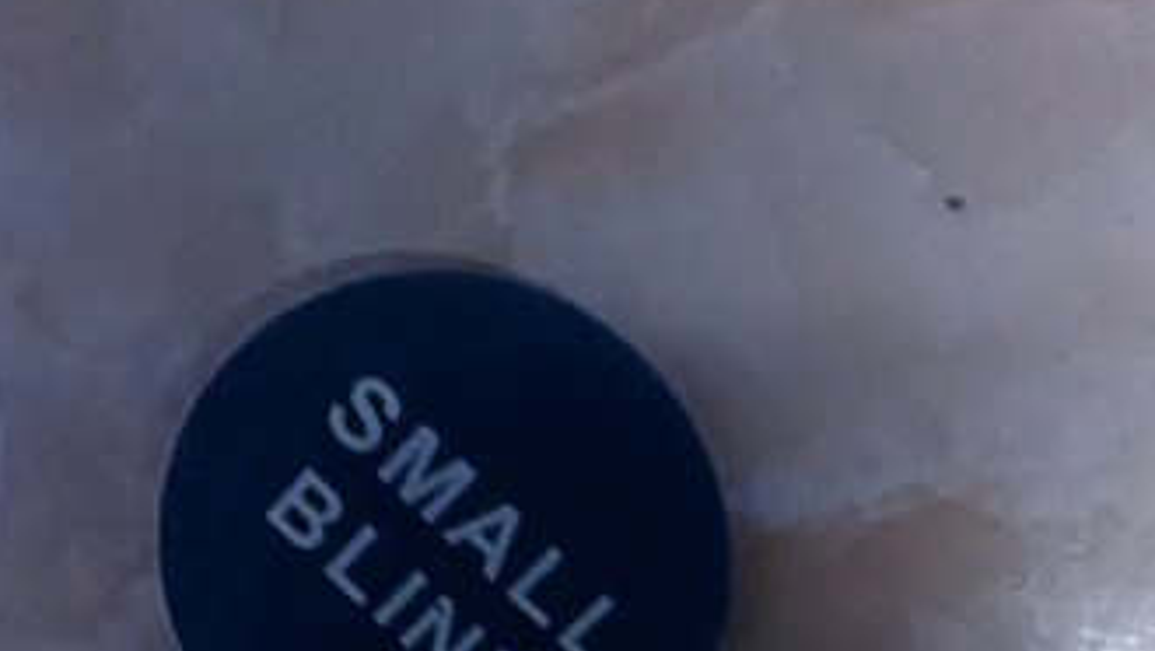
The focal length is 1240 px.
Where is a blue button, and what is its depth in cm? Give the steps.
Position in the image: (446, 526)
Opposite edges: (162, 549), (729, 549)
Size in the image = 729 - 162 = 567 px
Physical size ≈ 4.8 cm
Distance = focal length * physical size / size in the image = 1240 * 4.8 / 567 = 10.5 cm
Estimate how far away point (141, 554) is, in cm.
10.6
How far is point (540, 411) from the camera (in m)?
0.10
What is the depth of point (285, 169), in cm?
10.1
